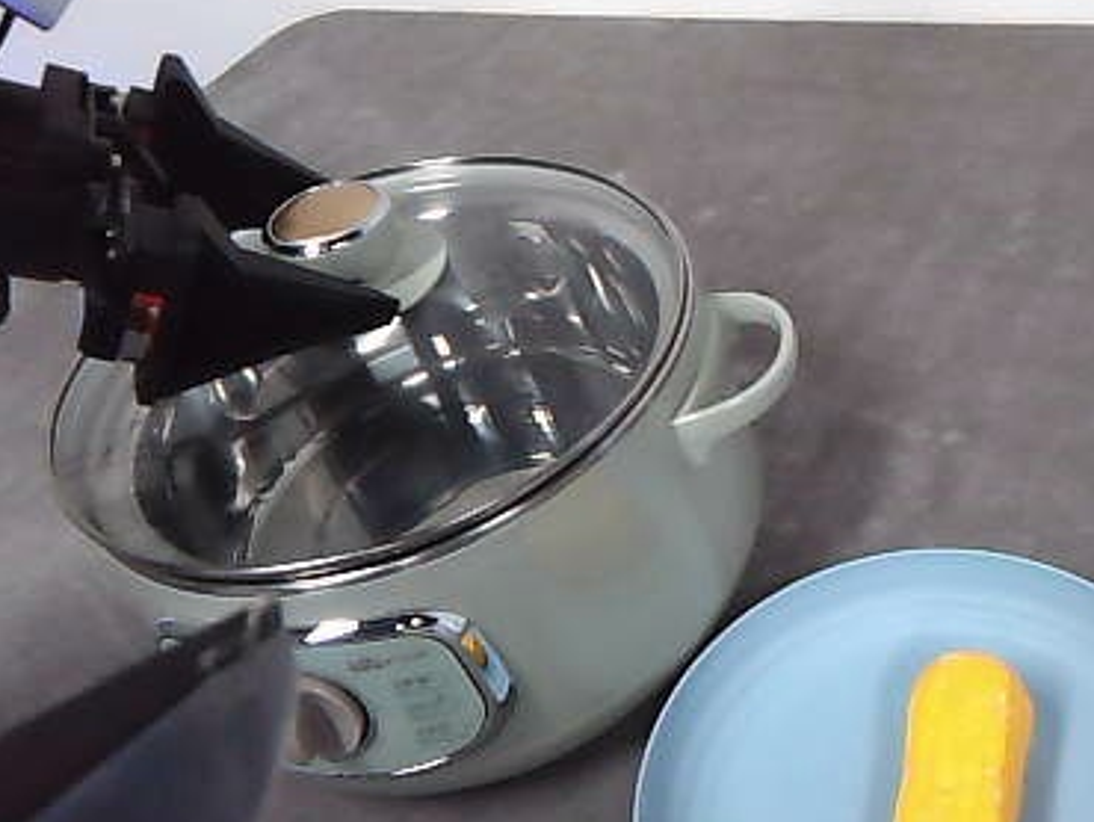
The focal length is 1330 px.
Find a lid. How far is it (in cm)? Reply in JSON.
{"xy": [320, 462], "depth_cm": 56.0}
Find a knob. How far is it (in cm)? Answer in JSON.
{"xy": [326, 719], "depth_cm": 42.1}
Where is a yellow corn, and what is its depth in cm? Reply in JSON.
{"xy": [971, 708], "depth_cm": 43.5}
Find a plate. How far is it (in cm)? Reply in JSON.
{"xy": [773, 752], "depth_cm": 48.0}
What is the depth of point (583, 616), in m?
0.444
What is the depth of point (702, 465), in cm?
46.6
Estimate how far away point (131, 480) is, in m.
0.488
